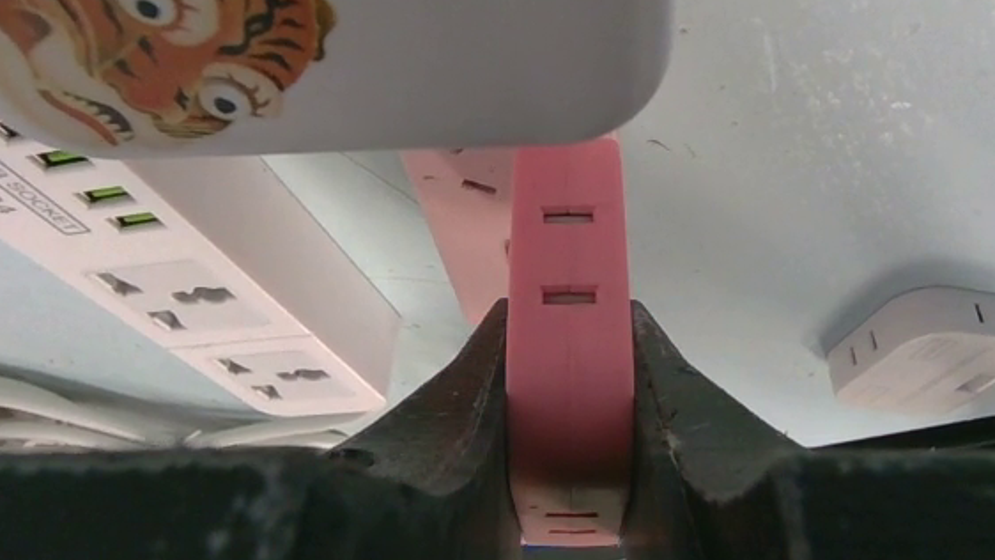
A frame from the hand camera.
Getting the white plug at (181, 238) to the small white cube adapter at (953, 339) means moving it which way on screen, right or left? right
Judging by the image, which way, down or up, should the small white cube adapter go to reach the white plug? up
